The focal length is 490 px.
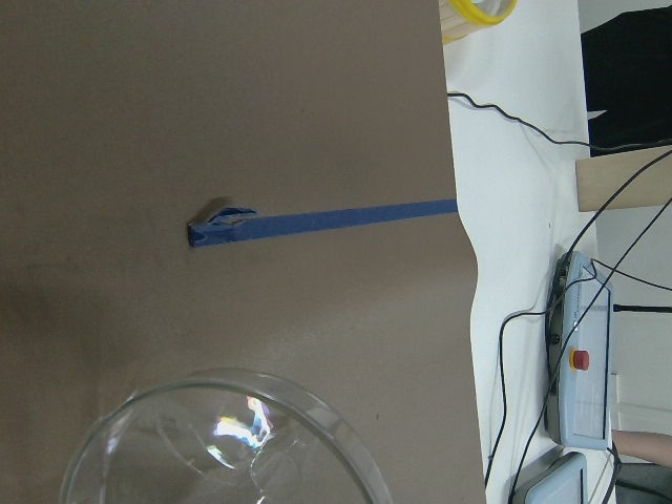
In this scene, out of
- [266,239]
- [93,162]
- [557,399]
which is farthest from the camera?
[557,399]

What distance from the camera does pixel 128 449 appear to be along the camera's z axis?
0.186 metres

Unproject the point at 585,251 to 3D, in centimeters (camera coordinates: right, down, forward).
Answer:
(44.5, -0.5, 87.0)

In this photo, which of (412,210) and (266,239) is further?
(412,210)

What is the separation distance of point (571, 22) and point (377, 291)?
82.5cm

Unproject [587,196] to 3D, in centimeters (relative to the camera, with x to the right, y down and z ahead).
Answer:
(44.0, -10.0, 85.2)

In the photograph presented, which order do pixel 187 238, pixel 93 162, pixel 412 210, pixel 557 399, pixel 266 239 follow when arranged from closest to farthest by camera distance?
pixel 93 162 < pixel 187 238 < pixel 266 239 < pixel 412 210 < pixel 557 399

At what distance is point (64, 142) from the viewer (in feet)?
0.572

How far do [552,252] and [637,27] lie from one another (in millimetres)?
770

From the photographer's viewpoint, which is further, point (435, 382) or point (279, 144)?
point (435, 382)

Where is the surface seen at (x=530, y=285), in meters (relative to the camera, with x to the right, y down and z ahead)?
(0.281, 0.045, 0.703)

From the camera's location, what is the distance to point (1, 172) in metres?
0.160

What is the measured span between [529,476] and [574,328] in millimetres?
221

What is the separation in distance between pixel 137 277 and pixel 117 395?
4.5 cm

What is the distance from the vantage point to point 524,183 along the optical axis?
0.701 meters

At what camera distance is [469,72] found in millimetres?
602

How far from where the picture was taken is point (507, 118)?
2.199 ft

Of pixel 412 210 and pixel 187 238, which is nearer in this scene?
pixel 187 238

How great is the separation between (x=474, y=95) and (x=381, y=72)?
0.344 meters

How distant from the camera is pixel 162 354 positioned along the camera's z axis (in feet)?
0.647

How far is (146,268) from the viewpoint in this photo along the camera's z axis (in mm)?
194

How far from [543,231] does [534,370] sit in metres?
0.208

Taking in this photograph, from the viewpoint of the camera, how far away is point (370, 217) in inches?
11.50
